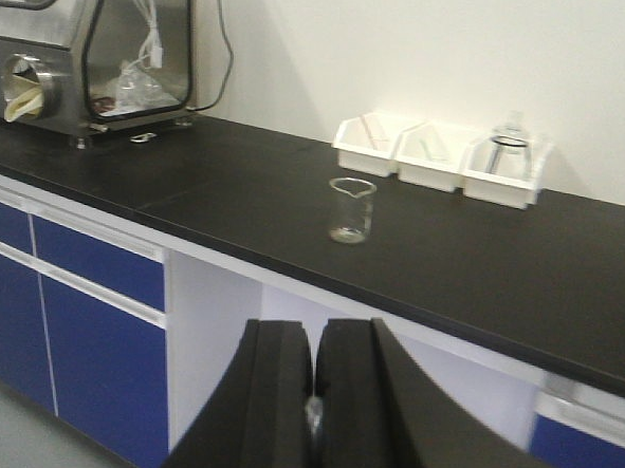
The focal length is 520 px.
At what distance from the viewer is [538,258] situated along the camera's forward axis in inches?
34.85

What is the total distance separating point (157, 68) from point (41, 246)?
560 mm

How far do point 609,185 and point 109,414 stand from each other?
126.5cm

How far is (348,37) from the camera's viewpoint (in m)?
1.356

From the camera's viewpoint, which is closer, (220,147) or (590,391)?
(590,391)

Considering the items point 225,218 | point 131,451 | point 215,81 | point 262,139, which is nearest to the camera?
point 225,218

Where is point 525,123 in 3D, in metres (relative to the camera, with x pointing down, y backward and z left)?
(-0.266, -1.246, -0.508)

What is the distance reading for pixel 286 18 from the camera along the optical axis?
4.630 feet

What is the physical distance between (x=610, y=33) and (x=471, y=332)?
824mm

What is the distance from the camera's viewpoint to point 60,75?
45.53 inches

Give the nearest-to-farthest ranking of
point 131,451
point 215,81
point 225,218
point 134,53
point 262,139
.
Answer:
point 225,218 → point 131,451 → point 134,53 → point 262,139 → point 215,81

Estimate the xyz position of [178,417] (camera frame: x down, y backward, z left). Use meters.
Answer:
(0.388, -1.117, 0.283)

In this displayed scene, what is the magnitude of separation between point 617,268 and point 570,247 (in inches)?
3.42

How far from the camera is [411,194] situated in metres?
1.129

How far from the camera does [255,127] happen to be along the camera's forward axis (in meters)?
1.576

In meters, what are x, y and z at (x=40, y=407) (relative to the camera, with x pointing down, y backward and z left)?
(0.481, -1.472, 0.754)

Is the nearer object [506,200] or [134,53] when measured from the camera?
[506,200]

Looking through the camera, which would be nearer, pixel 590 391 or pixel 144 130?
pixel 590 391

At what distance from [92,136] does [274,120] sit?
51.4 centimetres

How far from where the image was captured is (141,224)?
0.927 metres

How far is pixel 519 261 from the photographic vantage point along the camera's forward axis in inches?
34.11

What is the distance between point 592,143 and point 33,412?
5.226 ft

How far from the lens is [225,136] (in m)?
1.446
